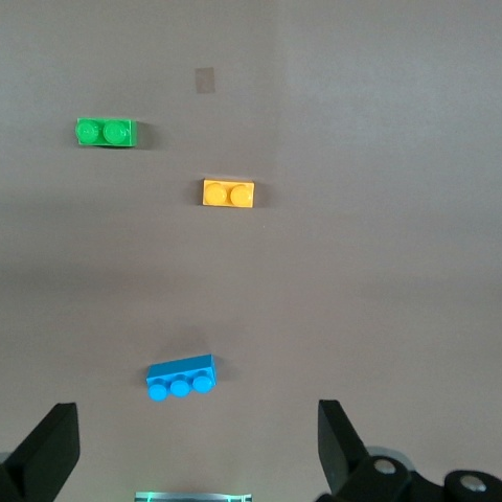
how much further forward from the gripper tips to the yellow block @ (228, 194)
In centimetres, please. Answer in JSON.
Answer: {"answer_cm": 35.7}
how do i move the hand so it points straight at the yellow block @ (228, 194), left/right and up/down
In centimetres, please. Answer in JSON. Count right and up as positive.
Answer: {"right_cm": 1.3, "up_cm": 10.9}
